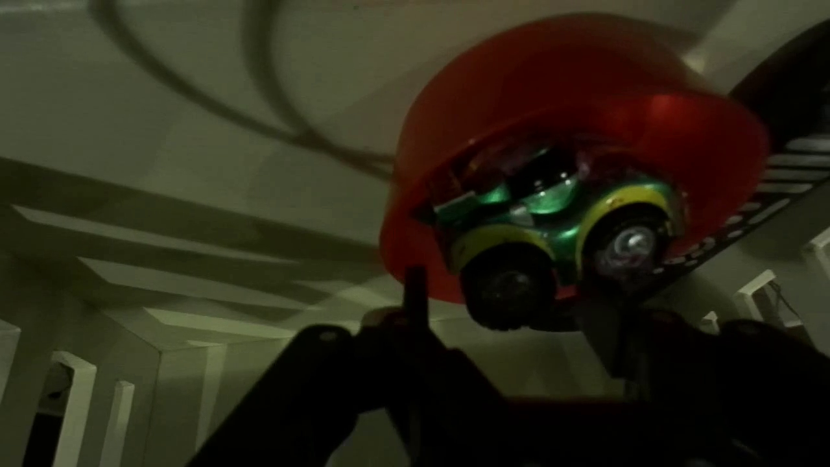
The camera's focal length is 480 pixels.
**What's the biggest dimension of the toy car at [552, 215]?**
0.068m

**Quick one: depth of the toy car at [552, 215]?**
0.146m

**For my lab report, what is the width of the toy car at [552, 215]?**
0.048m

